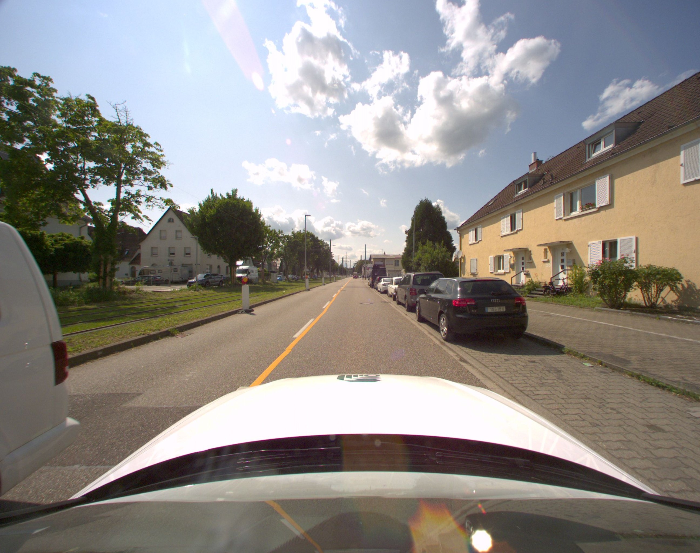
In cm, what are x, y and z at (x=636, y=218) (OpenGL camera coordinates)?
(1131, 224, -1050)

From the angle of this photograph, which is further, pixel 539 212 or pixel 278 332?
pixel 539 212

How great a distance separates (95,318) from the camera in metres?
2.02

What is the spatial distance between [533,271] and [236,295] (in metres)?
21.1

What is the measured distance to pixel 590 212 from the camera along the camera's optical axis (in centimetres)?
1252

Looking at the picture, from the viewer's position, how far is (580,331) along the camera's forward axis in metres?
6.17

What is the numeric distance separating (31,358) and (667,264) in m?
15.4

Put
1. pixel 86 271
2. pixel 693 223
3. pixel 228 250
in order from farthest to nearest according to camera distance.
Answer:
pixel 228 250 → pixel 693 223 → pixel 86 271

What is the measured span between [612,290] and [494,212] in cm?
1233

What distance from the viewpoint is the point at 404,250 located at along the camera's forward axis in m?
42.5

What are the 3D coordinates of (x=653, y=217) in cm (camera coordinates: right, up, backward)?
(1129, 213, -991)

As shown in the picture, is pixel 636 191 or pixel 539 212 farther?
pixel 539 212

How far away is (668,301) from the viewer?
31.0ft

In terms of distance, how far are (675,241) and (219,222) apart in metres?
33.3

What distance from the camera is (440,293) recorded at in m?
6.41

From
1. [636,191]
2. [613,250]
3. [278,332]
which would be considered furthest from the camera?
[613,250]

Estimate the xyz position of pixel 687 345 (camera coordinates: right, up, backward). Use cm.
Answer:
(612, -128, -482)

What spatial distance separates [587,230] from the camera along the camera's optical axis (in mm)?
12705

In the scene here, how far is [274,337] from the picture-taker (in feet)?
21.8

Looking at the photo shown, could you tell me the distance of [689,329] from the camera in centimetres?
620

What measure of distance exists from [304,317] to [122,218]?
19554mm

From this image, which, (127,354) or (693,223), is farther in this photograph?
(693,223)

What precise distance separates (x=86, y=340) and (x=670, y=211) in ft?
50.7
